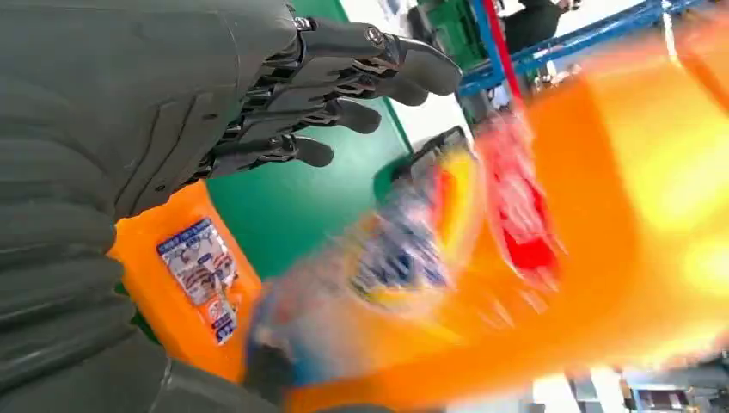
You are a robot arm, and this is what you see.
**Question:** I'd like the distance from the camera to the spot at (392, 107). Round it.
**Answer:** Approximately 71 centimeters

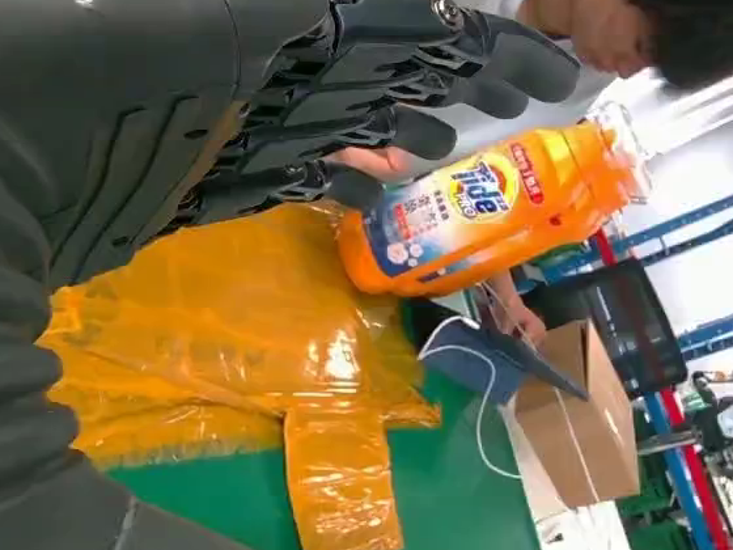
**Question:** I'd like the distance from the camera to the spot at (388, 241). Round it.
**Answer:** Approximately 47 centimeters

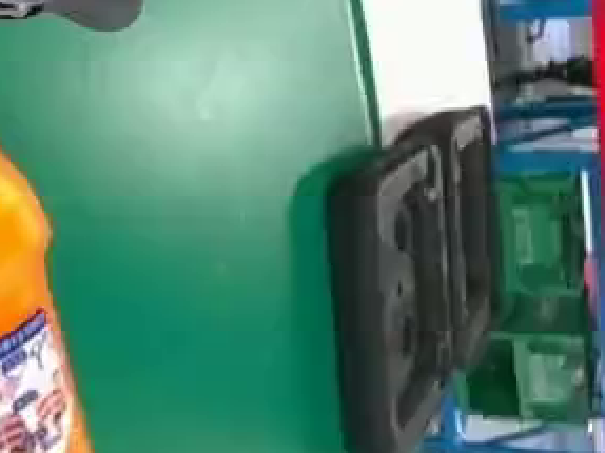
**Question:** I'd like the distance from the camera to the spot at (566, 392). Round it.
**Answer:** Approximately 283 centimeters

